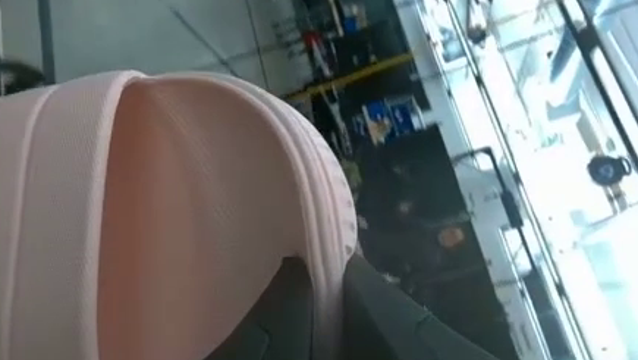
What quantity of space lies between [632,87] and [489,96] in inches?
85.82

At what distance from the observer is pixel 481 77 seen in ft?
15.153

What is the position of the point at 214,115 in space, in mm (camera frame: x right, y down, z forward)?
(-26, -16, 119)

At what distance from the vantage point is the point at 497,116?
14.974 ft

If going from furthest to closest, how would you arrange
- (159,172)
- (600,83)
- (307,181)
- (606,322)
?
(606,322), (600,83), (159,172), (307,181)

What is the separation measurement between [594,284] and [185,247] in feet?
15.622

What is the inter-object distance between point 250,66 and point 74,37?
8.571ft

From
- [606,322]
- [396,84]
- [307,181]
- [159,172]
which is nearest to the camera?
[307,181]

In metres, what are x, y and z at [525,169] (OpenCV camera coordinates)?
(1.858, -0.089, 4.483)

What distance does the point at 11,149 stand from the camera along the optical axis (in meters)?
0.109

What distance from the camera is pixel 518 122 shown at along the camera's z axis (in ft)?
14.897

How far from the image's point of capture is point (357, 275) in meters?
0.094

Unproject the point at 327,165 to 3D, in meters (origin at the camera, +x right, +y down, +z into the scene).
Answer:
(0.002, -0.003, 0.110)

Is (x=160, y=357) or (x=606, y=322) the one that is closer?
(x=160, y=357)

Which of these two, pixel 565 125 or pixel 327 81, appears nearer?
pixel 327 81

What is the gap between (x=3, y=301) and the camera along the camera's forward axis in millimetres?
99

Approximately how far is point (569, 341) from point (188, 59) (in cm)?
390.3

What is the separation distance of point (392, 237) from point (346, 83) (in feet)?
4.292

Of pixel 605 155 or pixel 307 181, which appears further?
pixel 605 155

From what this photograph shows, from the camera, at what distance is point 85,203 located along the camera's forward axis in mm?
103

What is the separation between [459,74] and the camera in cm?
468.2

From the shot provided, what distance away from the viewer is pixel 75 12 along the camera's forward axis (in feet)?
8.122

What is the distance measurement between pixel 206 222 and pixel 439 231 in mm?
3900
